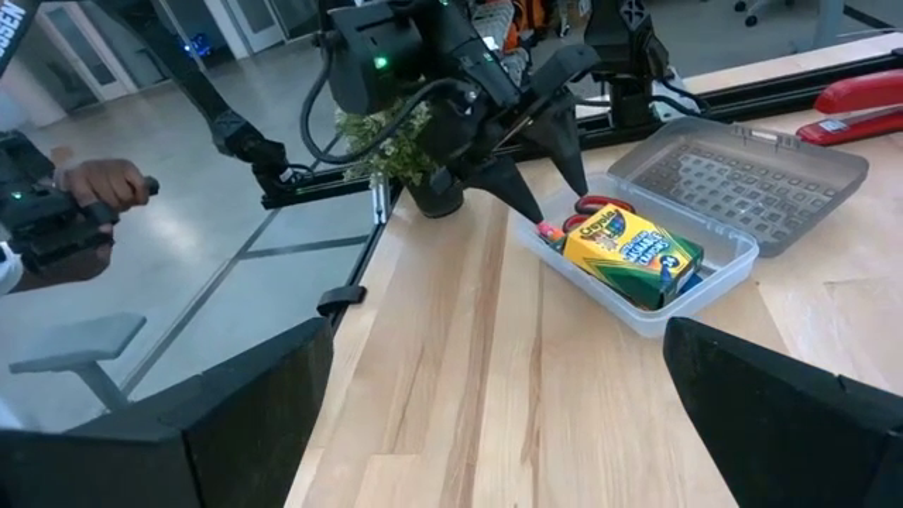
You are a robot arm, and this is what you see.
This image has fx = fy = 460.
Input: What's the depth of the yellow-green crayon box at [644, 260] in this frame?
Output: 0.396 m
